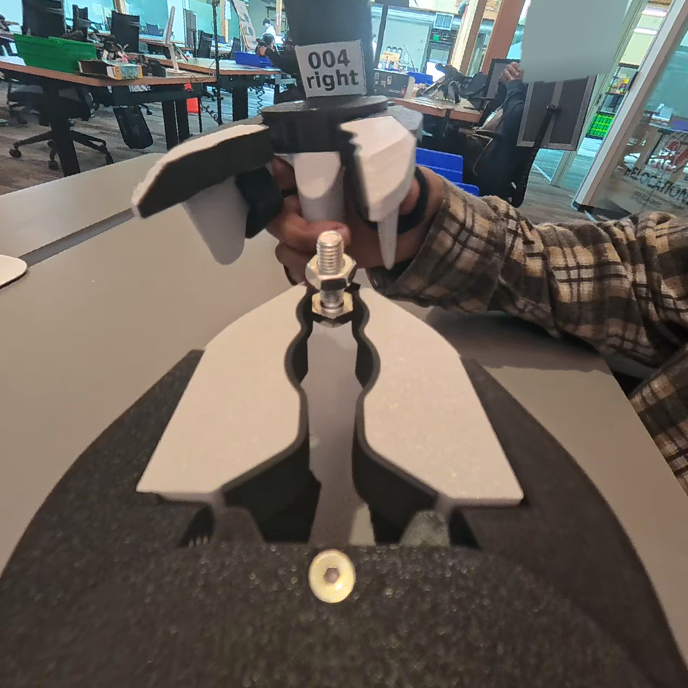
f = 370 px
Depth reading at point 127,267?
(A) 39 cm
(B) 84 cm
A
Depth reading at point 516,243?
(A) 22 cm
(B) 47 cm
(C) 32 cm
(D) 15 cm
C
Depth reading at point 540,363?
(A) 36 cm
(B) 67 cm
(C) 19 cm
A
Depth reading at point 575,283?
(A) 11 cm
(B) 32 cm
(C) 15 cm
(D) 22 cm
B
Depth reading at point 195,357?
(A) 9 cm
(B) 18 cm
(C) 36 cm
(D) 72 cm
A
